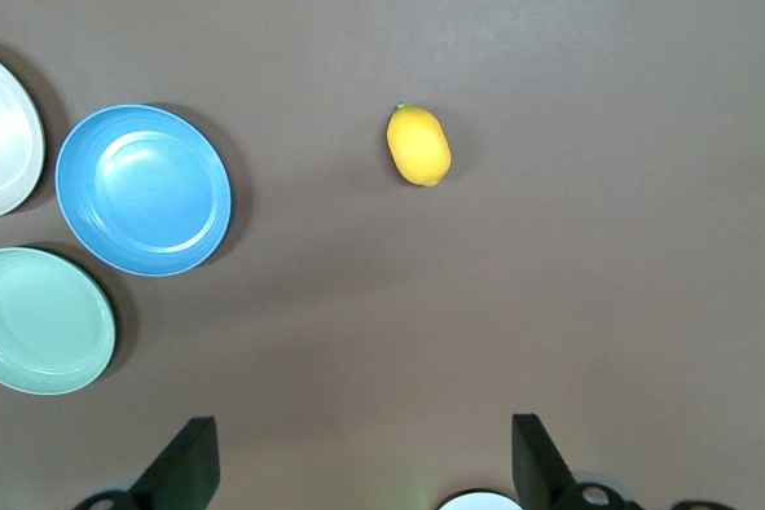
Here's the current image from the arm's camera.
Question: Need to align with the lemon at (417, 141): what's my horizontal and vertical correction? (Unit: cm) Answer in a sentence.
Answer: You'd go 3.3 cm right and 12.0 cm up.

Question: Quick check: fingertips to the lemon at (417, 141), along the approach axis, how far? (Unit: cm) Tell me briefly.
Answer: Looks like 37.2 cm.

